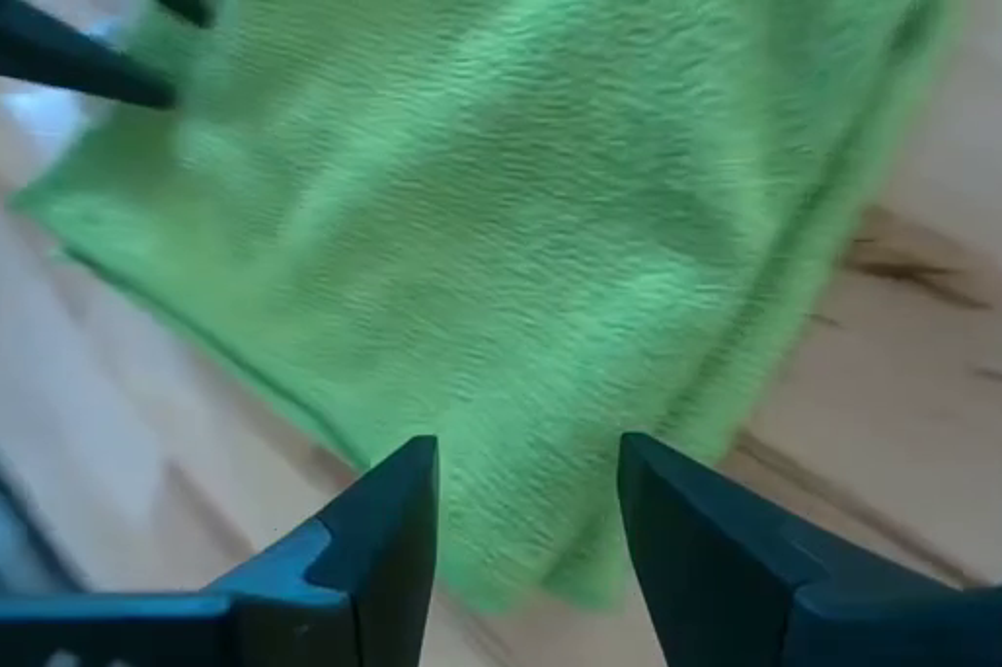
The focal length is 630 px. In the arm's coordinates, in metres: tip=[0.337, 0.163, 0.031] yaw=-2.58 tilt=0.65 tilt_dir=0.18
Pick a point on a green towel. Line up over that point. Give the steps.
Green towel: at (379, 217)
Spot straight below the gripper: (597, 428)
Offset right in the image ≈ -0.062 m
Offset up in the image ≈ 0.046 m
Image right, in the arm's axes = (cos(yaw), sin(yaw)) = (cos(-2.58), sin(-2.58)) = (-0.846, -0.533)
Image up, in the arm's axes = (-sin(yaw), cos(yaw)) = (0.533, -0.846)
Move = offset right * image right + offset up * image up = -0.062 * (-0.846, -0.533) + 0.046 * (0.533, -0.846) = (0.077, -0.006) m
Goal = tip + move = (0.337, 0.163) + (0.077, -0.006) = (0.414, 0.157) m
Length of the move = sqrt(0.077^2 + (-0.006)^2) = 0.077 m
Lined up before the move (within 0.02 m)? 0.077 >= 0.02, so no
